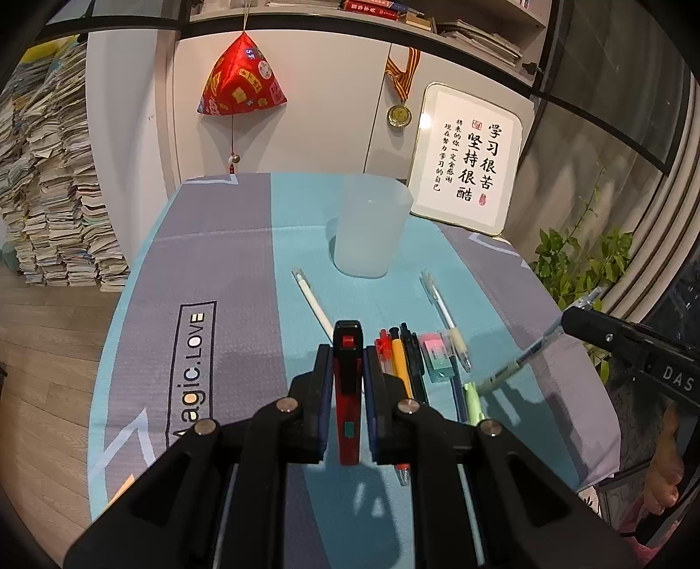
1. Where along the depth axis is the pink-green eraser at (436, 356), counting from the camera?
Roughly 22.6 centimetres from the viewpoint.
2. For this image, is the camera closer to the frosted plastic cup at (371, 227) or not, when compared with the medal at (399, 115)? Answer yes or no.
yes
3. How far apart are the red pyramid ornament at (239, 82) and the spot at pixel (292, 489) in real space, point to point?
57.0 centimetres or so.
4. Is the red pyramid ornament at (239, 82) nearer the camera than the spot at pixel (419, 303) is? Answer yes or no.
no
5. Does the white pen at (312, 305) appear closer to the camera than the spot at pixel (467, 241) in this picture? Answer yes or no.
yes
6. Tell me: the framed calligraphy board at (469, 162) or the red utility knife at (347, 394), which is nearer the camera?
The red utility knife.
